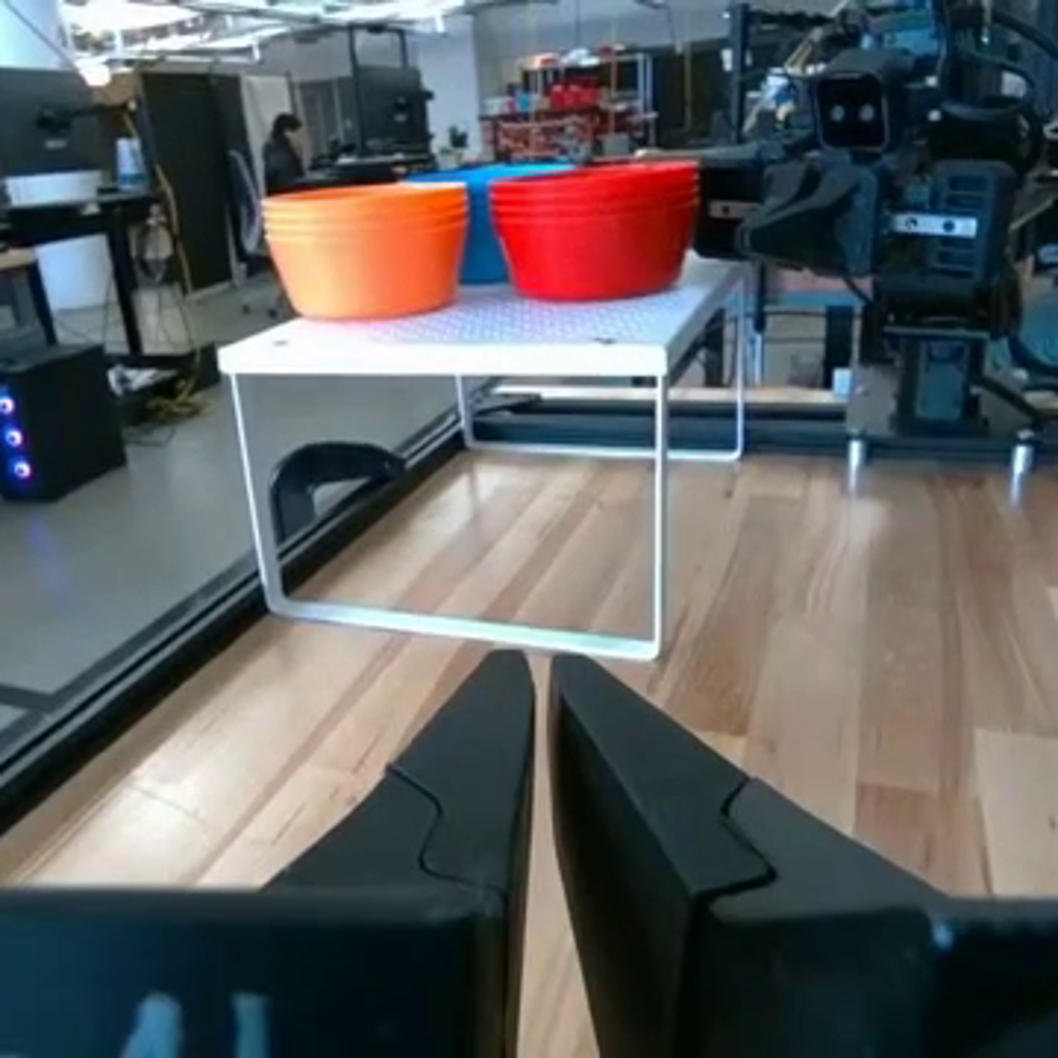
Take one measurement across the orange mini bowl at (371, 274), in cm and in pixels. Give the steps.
True size ≈ 10.0 cm
Opposite edges: (279, 276), (461, 268)
Size in the image = √((461 - 279)² + (276 - 268)²) = 182 px
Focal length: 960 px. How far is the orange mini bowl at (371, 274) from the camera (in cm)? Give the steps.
Distance from the camera = focal length · true size / size in the image = 960 · 10.0 / 182 = 52.7 cm
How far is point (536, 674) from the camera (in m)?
0.447
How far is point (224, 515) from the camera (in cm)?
286.3
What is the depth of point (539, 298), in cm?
51.6
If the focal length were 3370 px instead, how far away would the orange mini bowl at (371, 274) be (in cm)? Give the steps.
Distance from the camera = focal length · true size / size in the image = 3370 · 10.0 / 182 = 185.2 cm
